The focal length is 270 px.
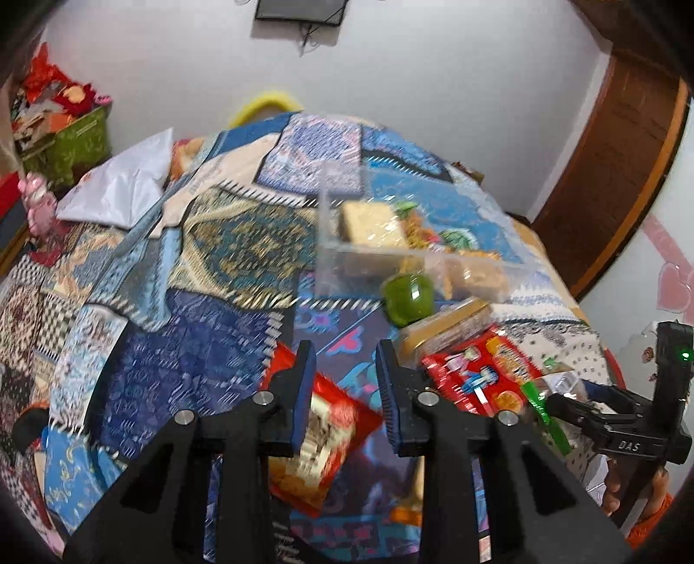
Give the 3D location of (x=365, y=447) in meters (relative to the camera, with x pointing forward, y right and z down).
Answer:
(0.161, 0.012, 0.117)

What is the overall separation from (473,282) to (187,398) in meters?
0.298

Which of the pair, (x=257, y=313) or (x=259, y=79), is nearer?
(x=257, y=313)

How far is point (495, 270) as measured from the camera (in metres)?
0.258

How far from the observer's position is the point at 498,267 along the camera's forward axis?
25.3 cm

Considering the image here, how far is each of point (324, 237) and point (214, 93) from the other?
1.342 m

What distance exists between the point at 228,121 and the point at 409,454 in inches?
59.30

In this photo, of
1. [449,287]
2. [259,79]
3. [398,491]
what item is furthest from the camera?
[259,79]

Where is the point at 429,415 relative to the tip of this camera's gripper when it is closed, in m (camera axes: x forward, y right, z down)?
(-0.062, 0.024, 0.005)

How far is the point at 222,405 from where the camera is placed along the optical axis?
0.170m

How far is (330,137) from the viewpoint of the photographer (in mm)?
489

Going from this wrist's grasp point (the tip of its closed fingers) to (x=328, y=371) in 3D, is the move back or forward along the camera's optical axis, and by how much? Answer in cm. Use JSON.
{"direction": "forward", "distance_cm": 7.3}

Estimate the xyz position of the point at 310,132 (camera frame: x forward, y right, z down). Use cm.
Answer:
(48.2, -7.5, -30.0)

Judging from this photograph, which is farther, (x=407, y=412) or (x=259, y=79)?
(x=259, y=79)

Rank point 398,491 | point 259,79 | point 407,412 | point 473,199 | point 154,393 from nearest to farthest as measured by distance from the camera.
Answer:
point 407,412 < point 398,491 < point 154,393 < point 473,199 < point 259,79

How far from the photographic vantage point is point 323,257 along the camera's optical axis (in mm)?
223

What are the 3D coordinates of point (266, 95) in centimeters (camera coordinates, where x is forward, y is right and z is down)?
(105.4, -40.3, -92.1)

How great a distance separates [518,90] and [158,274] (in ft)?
6.401

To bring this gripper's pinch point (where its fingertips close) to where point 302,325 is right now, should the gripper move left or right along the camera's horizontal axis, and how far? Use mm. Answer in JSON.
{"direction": "left", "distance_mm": 41}

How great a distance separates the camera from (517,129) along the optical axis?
1314 millimetres

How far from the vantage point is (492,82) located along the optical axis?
3.512 feet

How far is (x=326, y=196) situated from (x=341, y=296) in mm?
102

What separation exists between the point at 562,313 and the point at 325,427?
385mm

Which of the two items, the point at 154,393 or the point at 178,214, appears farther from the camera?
the point at 178,214

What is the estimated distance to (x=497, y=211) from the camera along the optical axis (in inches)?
19.54

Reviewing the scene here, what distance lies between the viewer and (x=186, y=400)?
170 mm

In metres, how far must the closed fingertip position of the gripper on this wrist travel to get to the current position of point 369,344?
0.105
